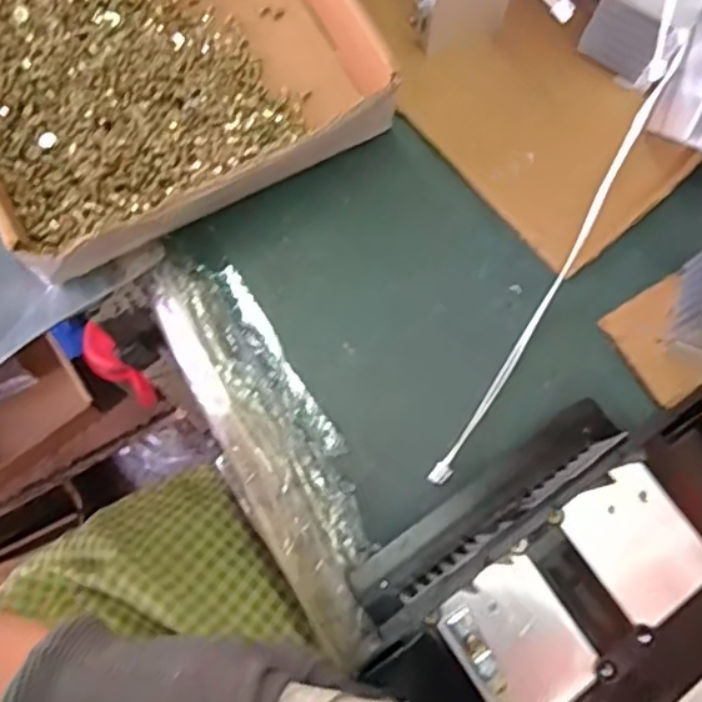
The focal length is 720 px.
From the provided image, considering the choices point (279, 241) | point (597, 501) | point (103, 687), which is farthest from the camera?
point (279, 241)

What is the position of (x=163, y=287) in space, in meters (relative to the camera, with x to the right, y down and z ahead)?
(-0.102, -0.035, 0.388)

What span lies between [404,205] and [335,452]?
145mm

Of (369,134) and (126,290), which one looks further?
(126,290)

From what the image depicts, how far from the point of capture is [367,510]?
36.4 centimetres

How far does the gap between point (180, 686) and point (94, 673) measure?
28 mm

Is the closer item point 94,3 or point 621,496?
point 621,496

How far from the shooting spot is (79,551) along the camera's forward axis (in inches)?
19.25

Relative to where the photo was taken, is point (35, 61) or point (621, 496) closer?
point (621, 496)

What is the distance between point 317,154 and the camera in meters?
0.378

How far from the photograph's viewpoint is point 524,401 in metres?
0.379

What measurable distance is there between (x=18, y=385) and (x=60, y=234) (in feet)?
1.539

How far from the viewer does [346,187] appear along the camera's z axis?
404 mm

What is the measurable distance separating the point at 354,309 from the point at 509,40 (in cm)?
19.4

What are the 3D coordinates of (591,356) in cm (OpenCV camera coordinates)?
(12.8, 0.2, 38.5)

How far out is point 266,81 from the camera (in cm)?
41.2

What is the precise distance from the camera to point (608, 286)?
39.9cm

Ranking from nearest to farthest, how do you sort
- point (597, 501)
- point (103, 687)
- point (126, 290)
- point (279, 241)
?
point (103, 687) < point (597, 501) < point (279, 241) < point (126, 290)

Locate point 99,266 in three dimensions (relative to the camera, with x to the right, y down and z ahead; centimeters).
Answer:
(-13.6, -4.7, 38.4)

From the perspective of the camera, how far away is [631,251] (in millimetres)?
408

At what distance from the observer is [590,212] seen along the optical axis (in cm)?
39.1

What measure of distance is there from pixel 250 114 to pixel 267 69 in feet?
0.125

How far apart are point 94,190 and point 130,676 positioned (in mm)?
227
